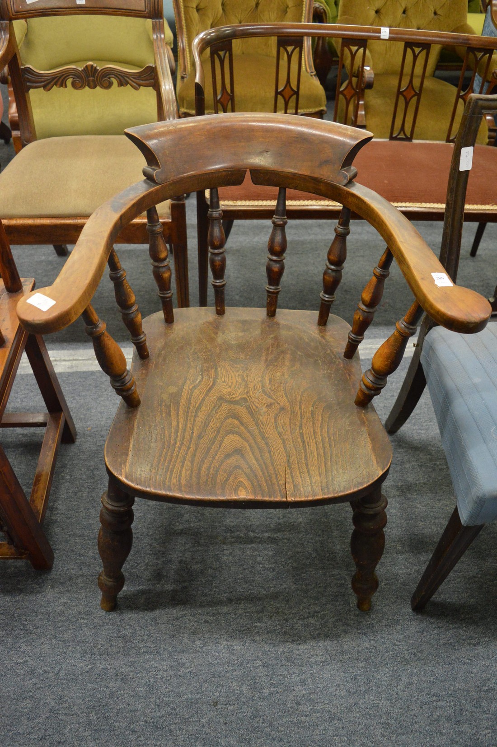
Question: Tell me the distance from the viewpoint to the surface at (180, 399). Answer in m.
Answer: 1.23

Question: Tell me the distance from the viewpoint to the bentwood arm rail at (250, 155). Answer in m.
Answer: 1.26

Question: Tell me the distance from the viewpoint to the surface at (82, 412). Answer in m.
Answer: 1.75

